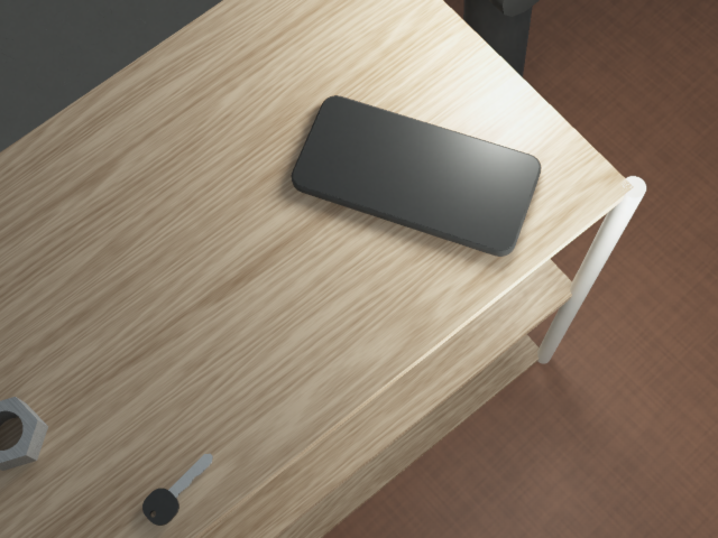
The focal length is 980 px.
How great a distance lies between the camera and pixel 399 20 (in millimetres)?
724

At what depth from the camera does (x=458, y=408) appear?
3.431 feet

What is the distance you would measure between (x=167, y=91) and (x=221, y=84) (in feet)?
0.129

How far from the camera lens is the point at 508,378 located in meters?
1.056

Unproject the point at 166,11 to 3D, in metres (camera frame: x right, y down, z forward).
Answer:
(-0.403, -0.539, 2.053)

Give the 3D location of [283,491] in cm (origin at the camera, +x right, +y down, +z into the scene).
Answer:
(-6.3, 18.4, 81.4)

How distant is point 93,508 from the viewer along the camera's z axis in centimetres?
60.7

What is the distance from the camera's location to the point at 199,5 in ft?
6.747

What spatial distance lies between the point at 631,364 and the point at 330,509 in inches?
14.07

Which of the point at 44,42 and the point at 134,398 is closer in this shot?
the point at 134,398

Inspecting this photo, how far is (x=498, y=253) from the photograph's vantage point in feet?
2.135

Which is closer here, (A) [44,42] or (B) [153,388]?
(B) [153,388]

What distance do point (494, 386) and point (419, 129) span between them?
0.443m

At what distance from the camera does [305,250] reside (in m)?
0.663

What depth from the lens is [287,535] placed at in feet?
3.299

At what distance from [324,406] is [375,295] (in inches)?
3.19

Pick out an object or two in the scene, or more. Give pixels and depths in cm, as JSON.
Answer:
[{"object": "phone", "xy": [417, 175], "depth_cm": 67.1}, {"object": "key", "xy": [168, 498], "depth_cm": 60.4}]
